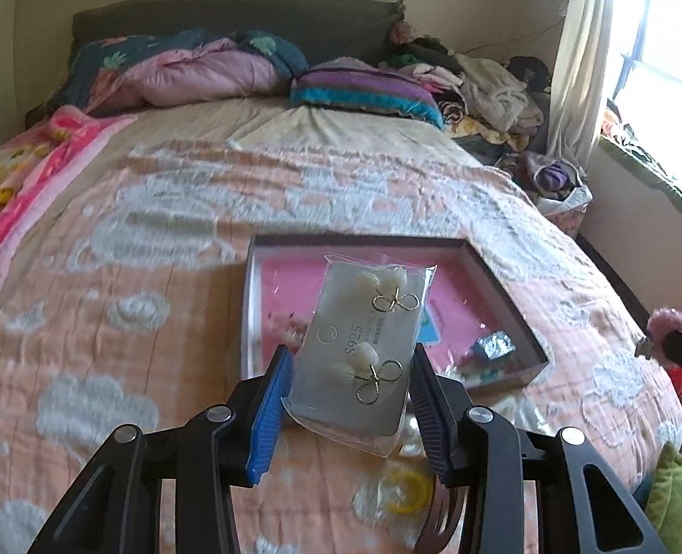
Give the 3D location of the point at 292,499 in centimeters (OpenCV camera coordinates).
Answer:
(-3.7, 16.8, 19.8)

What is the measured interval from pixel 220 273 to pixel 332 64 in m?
1.255

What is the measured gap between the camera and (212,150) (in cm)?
61.1

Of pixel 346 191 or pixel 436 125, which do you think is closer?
pixel 346 191

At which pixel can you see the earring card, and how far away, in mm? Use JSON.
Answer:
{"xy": [361, 356], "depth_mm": 107}

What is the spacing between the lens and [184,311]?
31.4cm

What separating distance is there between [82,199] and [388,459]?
2.102 ft

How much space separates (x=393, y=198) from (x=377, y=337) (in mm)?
506

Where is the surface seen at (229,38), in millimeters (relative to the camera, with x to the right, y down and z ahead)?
(-466, -984, 1002)

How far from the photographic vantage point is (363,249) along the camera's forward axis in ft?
1.365

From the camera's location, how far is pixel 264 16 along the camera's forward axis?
4.531ft

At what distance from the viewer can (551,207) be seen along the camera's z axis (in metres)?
1.285

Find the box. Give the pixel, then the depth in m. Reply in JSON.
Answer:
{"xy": [500, 304], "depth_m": 0.368}

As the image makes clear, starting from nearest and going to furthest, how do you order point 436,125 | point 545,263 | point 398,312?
1. point 398,312
2. point 545,263
3. point 436,125

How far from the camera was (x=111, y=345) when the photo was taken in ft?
0.862

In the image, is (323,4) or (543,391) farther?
(323,4)

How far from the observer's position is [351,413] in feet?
0.330

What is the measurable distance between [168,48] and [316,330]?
1289 millimetres

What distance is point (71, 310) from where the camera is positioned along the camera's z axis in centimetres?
27.7
